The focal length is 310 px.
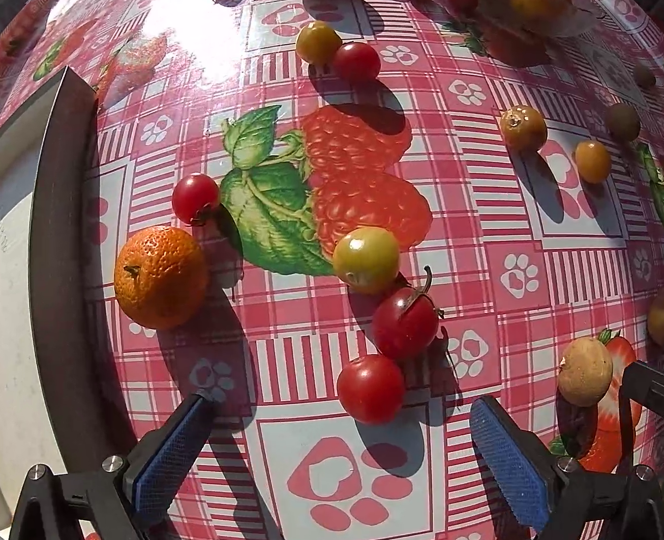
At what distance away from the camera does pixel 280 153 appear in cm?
12.4

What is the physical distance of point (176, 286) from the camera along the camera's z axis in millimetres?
90

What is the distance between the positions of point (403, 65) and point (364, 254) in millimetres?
110

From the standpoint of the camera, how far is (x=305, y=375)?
107 millimetres

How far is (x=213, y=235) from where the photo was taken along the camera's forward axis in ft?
0.39

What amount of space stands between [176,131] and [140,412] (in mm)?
130

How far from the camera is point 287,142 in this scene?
0.410 feet

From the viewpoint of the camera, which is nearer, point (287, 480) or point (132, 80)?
point (287, 480)

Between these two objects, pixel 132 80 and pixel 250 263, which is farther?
pixel 132 80

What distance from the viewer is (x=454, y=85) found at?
5.11 inches

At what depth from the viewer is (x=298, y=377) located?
10.7 centimetres

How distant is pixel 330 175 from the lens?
121mm

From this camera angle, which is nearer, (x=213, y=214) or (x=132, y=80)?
(x=213, y=214)

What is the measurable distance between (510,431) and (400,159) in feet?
0.35

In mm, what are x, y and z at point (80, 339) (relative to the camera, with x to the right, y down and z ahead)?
(-113, 27, 105)

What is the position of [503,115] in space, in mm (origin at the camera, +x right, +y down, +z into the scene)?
(75, -72, 114)

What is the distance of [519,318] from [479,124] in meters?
0.09

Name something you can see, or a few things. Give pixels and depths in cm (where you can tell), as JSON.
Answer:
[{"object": "white tray", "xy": [6, 315]}, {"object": "red cherry tomato", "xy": [371, 389], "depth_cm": 8.9}, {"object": "mandarin", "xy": [160, 276], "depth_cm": 8.7}, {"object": "small red tomato", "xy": [195, 198], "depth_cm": 10.5}, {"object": "green-yellow tomato", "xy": [365, 260], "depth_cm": 9.6}]
